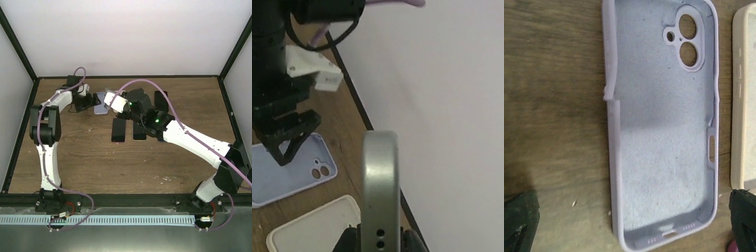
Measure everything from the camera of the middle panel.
[request] Can you tell how far the phone seen at [380, 199] is from the camera? (Unit: cm)
[reply] 7.1 cm.
[request] Range to point [470, 210]? (Unit: cm)
[reply] 53.3 cm.
[request] Please determine how far apart point [500, 227] and point [483, 199] are. (Unit: cm)
[reply] 5.0 cm.
[request] How far does point [294, 92] sit from the phone seen at [380, 199]? (Unit: cm)
[reply] 27.0 cm.
[request] Give me the depth of point [483, 199]. (Unit: cm)
[reply] 51.6 cm.
[request] Estimate the distance from the camera to point [448, 66]. (Unit: cm)
[reply] 52.8 cm.
[request] Find the depth of point [500, 227]. (Unit: cm)
[reply] 50.4 cm.
[request] Which of point [298, 32] or point [294, 92] is the shorter distance from the camera?
[reply] Point [294, 92].
